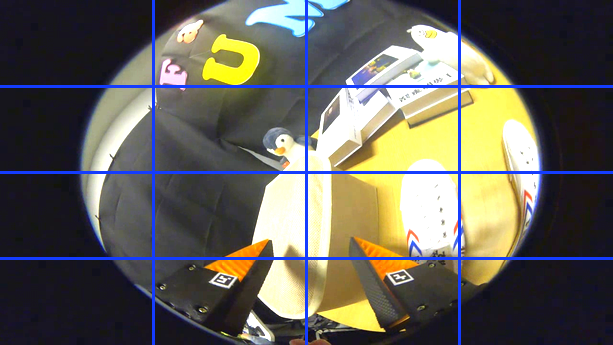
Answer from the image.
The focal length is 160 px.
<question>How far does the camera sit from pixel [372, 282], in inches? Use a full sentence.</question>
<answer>In camera coordinates, pixel [372, 282] has a depth of 2.8 in.</answer>
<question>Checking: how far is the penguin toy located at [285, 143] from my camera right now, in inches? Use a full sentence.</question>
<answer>The z-distance from the camera to the penguin toy located at [285, 143] is 19.2 in.</answer>
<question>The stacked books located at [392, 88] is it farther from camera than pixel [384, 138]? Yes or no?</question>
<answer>No</answer>
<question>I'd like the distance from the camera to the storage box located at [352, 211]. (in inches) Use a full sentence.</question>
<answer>Relative to the camera, the storage box located at [352, 211] sits at a depth of 8.6 in.</answer>
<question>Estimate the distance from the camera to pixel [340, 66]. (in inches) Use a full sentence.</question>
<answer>Pixel [340, 66] lies at roughly 18.6 in from the camera.</answer>
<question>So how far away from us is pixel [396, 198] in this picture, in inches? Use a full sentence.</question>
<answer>The distance between the lens and pixel [396, 198] is 10.3 in.</answer>
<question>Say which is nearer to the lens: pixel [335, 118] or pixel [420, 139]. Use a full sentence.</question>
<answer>Between pixel [335, 118] and pixel [420, 139], the lens is nearest to pixel [420, 139].</answer>
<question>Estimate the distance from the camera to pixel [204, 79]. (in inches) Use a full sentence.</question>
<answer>Measured from the camera, pixel [204, 79] is 21.5 in away.</answer>
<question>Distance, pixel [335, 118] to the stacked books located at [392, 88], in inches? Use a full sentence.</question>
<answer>The estimated distance from the stacked books located at [392, 88] to pixel [335, 118] is 7.7 in.</answer>
